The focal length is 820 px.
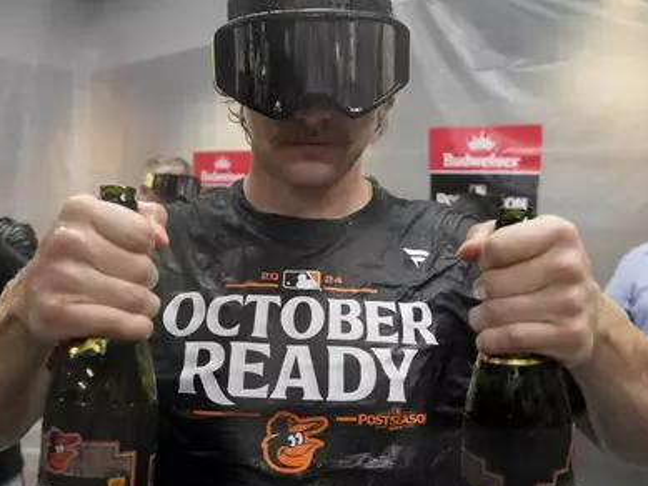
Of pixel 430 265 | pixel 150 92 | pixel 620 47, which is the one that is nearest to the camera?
pixel 430 265

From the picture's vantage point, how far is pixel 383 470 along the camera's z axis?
3.27 ft

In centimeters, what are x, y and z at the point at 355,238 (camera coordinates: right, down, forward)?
(4, -1, 112)

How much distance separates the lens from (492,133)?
3590mm

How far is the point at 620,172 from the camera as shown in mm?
3319

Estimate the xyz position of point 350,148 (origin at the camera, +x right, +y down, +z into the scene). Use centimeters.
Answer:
(3, -12, 107)

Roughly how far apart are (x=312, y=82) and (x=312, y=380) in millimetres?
368

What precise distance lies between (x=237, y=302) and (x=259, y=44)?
0.33m

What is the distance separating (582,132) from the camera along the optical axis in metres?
3.39

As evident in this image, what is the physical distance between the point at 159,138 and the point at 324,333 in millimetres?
4094

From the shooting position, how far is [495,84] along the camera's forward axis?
3596 mm

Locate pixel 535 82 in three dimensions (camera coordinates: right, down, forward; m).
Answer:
(0.89, -0.68, 3.49)

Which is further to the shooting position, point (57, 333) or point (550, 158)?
point (550, 158)

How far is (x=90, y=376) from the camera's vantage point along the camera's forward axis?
3.21 ft

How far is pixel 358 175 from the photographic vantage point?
1196 mm

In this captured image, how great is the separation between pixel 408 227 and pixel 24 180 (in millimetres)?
4288

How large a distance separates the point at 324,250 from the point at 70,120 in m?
4.48

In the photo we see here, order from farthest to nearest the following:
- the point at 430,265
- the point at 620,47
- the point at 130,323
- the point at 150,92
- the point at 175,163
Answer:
the point at 150,92 → the point at 175,163 → the point at 620,47 → the point at 430,265 → the point at 130,323

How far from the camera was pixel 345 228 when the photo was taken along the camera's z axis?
1.13 meters

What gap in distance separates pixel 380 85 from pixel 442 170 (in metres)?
2.75

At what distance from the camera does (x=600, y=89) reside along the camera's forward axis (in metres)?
3.33

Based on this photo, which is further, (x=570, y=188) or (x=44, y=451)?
(x=570, y=188)

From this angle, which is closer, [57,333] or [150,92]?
[57,333]
